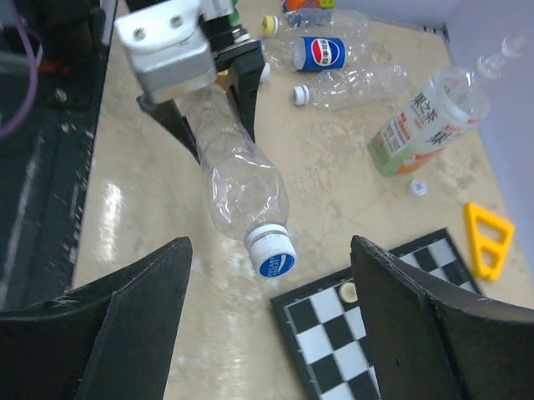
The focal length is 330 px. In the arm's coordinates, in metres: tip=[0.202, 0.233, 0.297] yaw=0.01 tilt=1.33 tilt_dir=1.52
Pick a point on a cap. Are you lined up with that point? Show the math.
Cap: pixel (272, 254)
Going straight down, the gripper lands at: (211, 316)
Error right in the picture ≈ 0.016 m
Error up in the picture ≈ 0.014 m
Picture right, in the arm's axes = (cos(yaw), sin(yaw)) = (cos(0.01), sin(0.01)) = (1.000, 0.010)
Picture up, in the arm's axes = (-sin(yaw), cos(yaw)) = (-0.010, 1.000)
Move = error right · picture right + error up · picture up = 0.016 · (1.000, 0.010) + 0.014 · (-0.010, 1.000) = (0.016, 0.014) m
New position = tip + move = (0.202, 0.233) + (0.016, 0.014) = (0.218, 0.247) m
Length of the move = √(0.016² + 0.014²) = 0.021 m
Lined up (within 0.02 m)? 0.021 ≥ 0.02, so no
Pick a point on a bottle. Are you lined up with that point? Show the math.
Bottle: pixel (242, 179)
Going straight down, the gripper lands at: (211, 316)
Error right in the picture ≈ -0.003 m
Error up in the picture ≈ 0.074 m
Picture right, in the arm's axes = (cos(yaw), sin(yaw)) = (cos(0.01), sin(0.01)) = (1.000, 0.010)
Picture up, in the arm's axes = (-sin(yaw), cos(yaw)) = (-0.010, 1.000)
Move = error right · picture right + error up · picture up = -0.003 · (1.000, 0.010) + 0.074 · (-0.010, 1.000) = (-0.004, 0.074) m
New position = tip + move = (0.202, 0.233) + (-0.004, 0.074) = (0.198, 0.307) m
Length of the move = √((-0.004)² + 0.074²) = 0.074 m
Lined up (within 0.02 m)? 0.074 ≥ 0.02, so no
